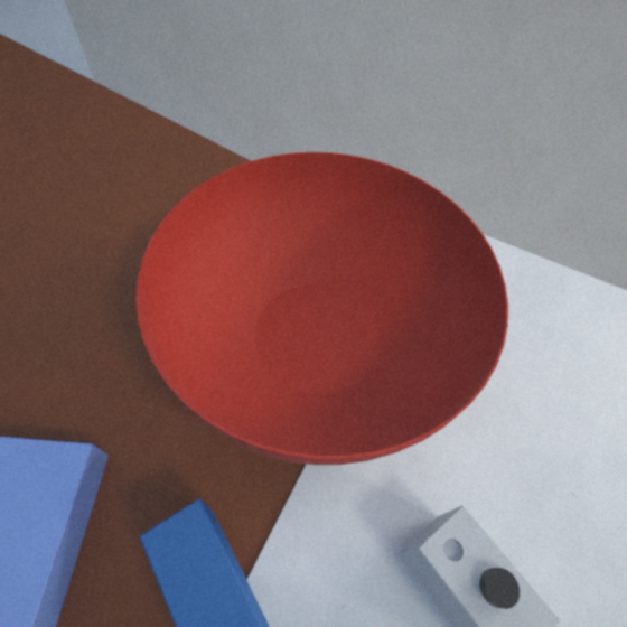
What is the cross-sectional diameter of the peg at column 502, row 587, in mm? 16
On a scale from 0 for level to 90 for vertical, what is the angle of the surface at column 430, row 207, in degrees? 82
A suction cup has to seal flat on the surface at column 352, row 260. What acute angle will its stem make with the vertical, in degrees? 33
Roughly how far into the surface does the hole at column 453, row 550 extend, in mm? 4
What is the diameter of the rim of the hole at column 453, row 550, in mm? 10
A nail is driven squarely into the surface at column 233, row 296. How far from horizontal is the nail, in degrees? 57
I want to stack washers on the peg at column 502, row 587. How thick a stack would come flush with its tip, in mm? 6
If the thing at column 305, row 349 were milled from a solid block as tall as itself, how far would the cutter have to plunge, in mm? 75
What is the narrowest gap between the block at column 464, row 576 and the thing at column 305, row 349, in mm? 37
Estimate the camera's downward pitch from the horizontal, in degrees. 58
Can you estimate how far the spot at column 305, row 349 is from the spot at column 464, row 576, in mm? 161
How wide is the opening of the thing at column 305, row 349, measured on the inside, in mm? 206
